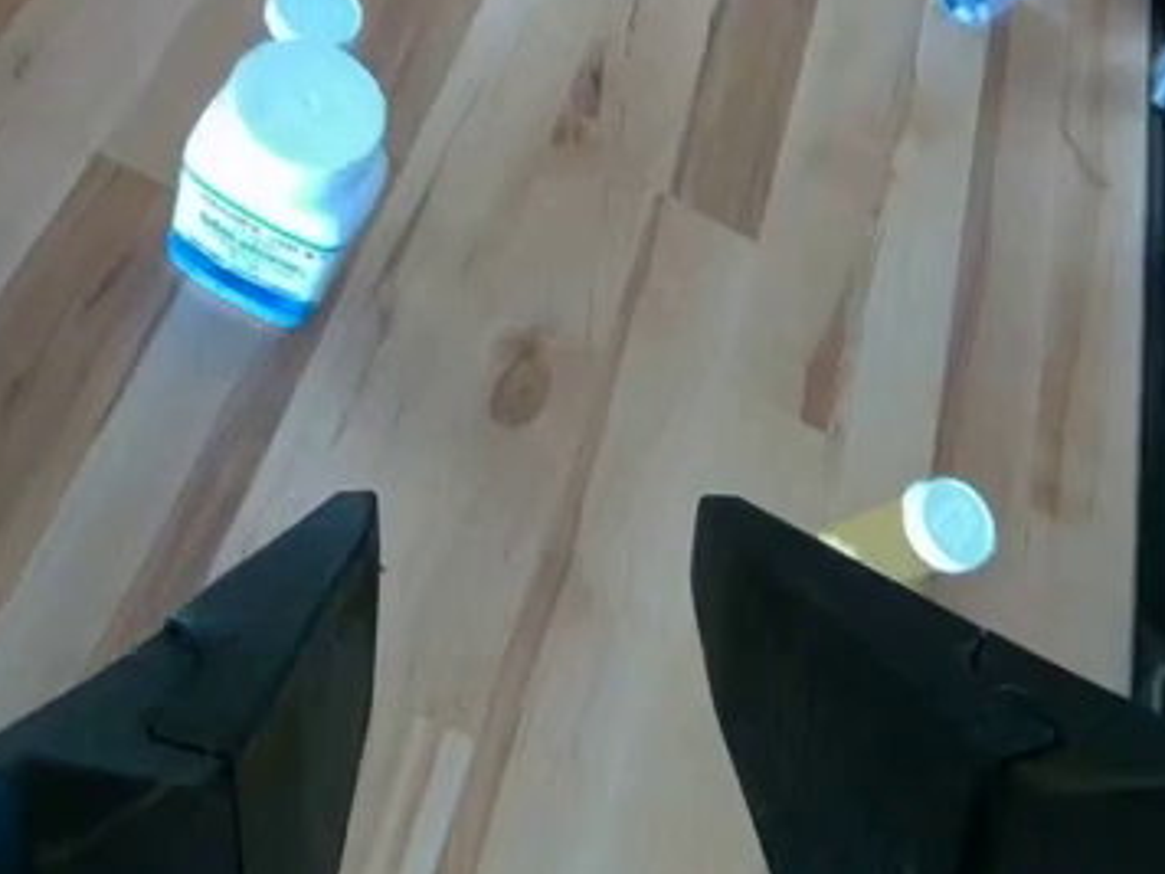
> Tell me if the white bottle @ <279, 184> would slide into a 3 cm opening without touching the sides. Write 1 for yes and 0 for no.
0
> Need the closer of the pale yellow bottle @ <921, 535> and the white bottle @ <279, 184> to the camera.
The white bottle.
